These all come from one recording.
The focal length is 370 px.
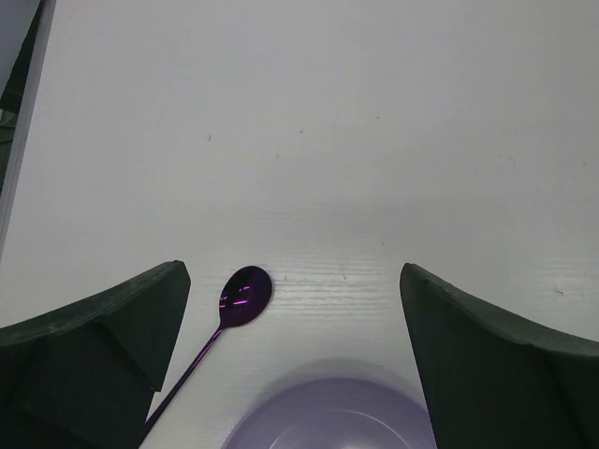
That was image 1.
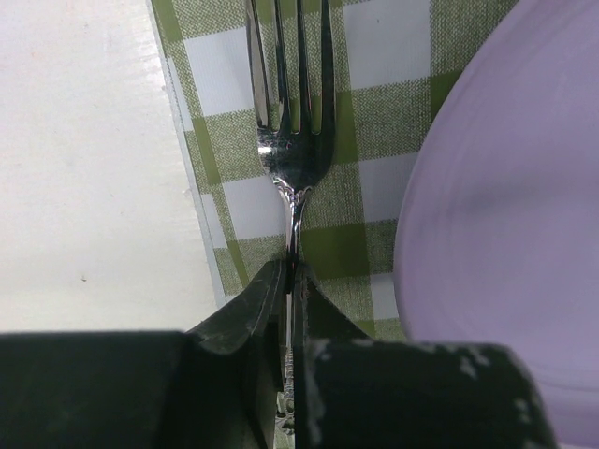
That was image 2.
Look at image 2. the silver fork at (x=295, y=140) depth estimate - 12.2 cm.
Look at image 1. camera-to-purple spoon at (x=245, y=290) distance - 30.3 cm.
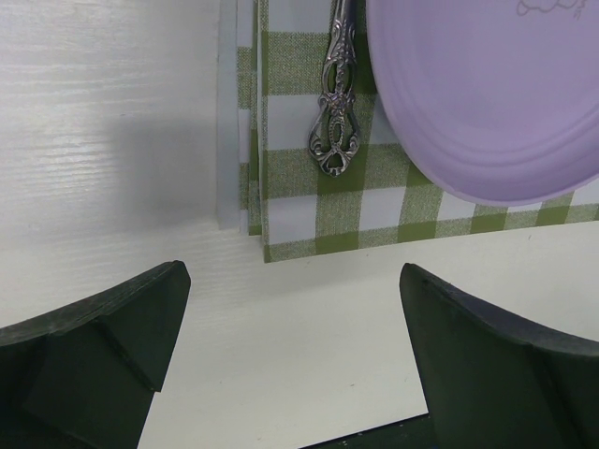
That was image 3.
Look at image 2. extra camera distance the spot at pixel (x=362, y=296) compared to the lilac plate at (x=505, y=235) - 2.1 cm.
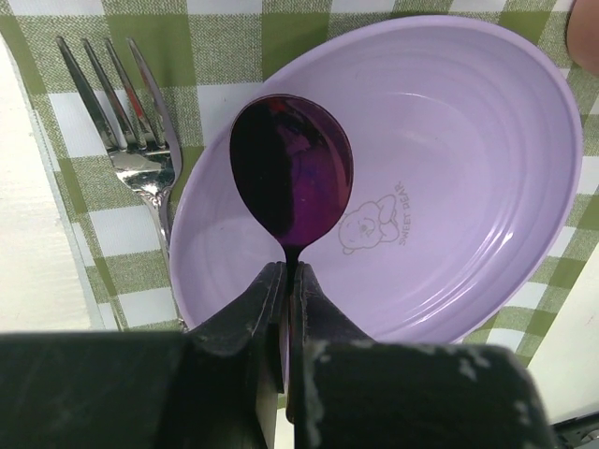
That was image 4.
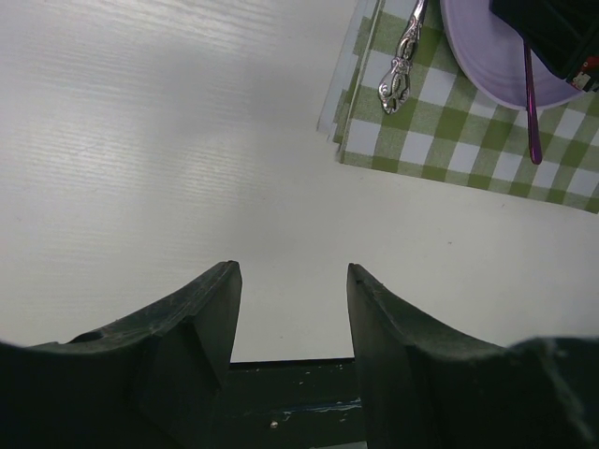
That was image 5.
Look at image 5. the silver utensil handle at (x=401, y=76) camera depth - 26.7 cm.
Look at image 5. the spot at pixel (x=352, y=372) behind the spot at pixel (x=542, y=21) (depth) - 17.5 cm.
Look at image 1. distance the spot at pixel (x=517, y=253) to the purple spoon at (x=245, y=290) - 23.4 cm.
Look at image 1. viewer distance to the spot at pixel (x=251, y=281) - 30.6 cm.
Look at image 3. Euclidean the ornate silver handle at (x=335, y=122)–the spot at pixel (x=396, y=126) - 2.8 cm.
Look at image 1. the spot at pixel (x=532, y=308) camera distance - 29.8 cm.
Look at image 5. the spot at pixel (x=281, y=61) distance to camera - 24.1 cm.
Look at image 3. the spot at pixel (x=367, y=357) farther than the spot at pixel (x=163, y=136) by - 11.5 cm.
